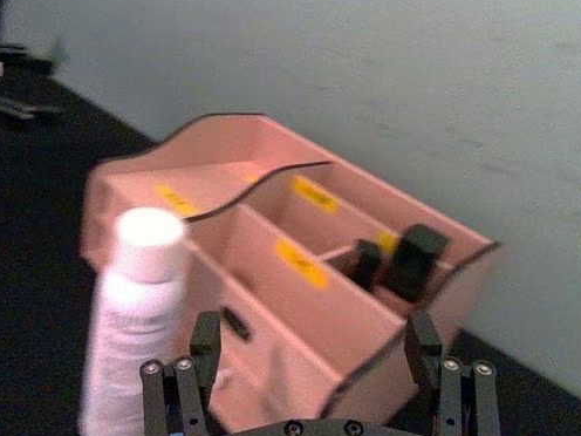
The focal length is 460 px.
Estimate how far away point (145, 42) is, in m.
0.707
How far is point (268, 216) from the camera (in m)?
0.405
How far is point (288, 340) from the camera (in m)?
0.265
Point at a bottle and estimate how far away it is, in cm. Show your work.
Pixel: (137, 297)
Endpoints: (91, 323), (174, 337)
Span in pixels = √((174 − 91)² + (337 − 323)²) = 84 px
True span ≈ 4.4 cm
Depth = focal length × true span ÷ span in pixels = 460 × 4.4 ÷ 84 = 24.1 cm
